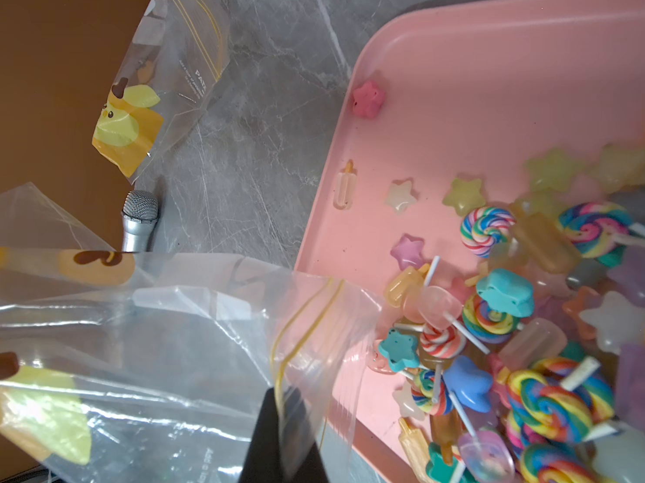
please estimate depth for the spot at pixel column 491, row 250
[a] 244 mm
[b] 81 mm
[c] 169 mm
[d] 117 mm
c
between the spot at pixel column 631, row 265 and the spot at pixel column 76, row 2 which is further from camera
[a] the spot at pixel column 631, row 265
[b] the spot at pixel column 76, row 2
b
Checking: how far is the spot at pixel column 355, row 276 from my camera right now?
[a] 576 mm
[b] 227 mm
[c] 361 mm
b
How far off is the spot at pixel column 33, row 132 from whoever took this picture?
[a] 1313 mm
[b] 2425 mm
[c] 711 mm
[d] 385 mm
d
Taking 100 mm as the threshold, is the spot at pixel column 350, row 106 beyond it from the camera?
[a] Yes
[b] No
a
